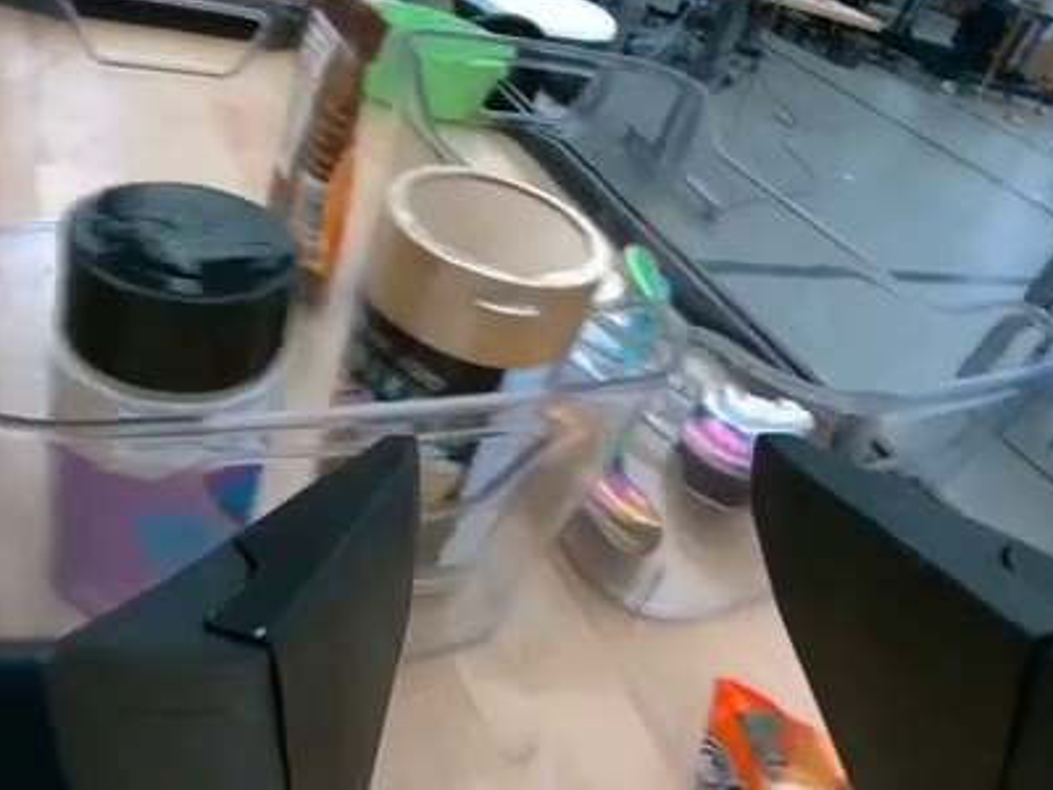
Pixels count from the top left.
What's the actual width across the tan lid at (488, 262)?
a: 0.05 m
b: 0.09 m
a
Estimate the camera's range to the orange snack packet at (770, 749).
a: 0.16 m
b: 0.34 m
c: 0.23 m
c
How far off is the tan lid at (488, 262) from whoever took this picture?
a: 0.13 m
b: 0.34 m
c: 0.21 m
d: 0.08 m
c
Distance, the orange snack packet at (770, 749) to the tan lid at (488, 262)?
a: 0.44 m
b: 0.16 m
c: 0.26 m
b
